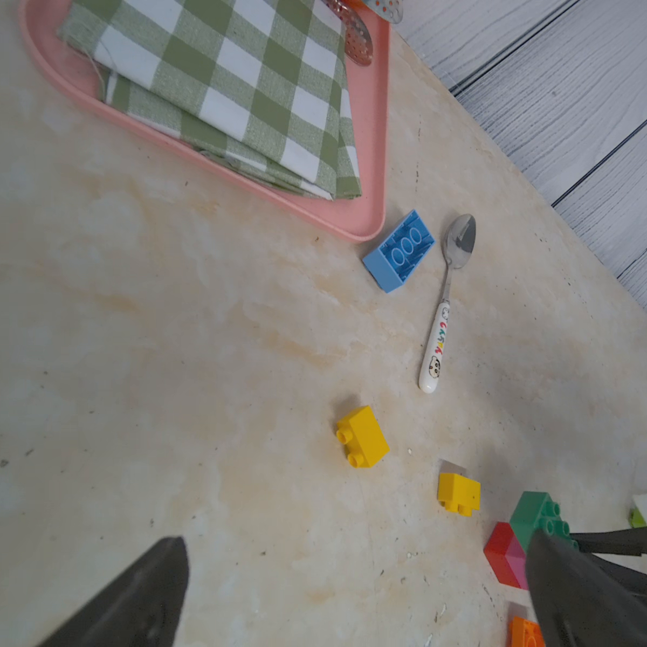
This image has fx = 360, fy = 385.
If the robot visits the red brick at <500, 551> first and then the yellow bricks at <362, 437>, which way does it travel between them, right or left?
Left

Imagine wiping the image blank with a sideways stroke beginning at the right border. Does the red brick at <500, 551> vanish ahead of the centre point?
Yes

